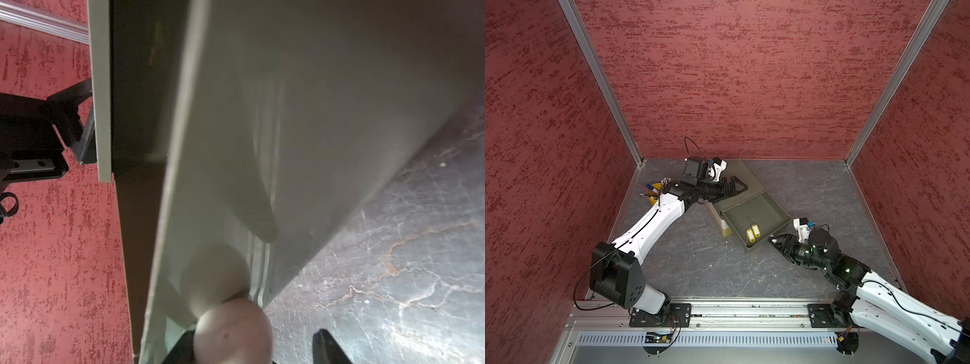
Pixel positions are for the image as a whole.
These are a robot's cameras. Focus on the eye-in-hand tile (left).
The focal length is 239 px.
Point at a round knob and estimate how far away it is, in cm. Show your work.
Pixel: (233, 347)
Endpoints: (193, 346), (272, 346)
Apparent size = 272 - 193 = 79 px
True size: about 2.8 cm
Distance = focal length * true size / apparent size = 239 * 2.8 / 79 = 8.5 cm
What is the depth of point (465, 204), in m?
0.16
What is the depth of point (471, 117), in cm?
15.8
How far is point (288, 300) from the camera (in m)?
0.33
